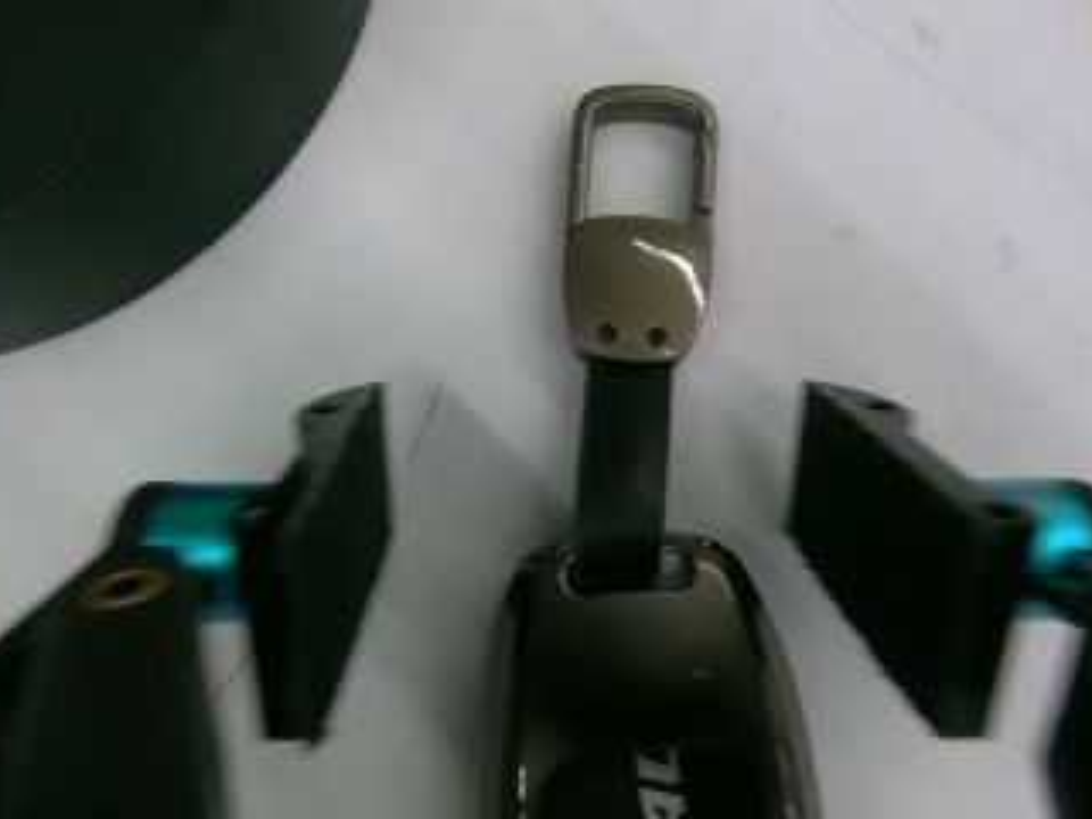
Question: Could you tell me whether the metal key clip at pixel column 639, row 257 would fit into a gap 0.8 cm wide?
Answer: no

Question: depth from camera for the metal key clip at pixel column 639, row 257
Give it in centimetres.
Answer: about 10.2 cm

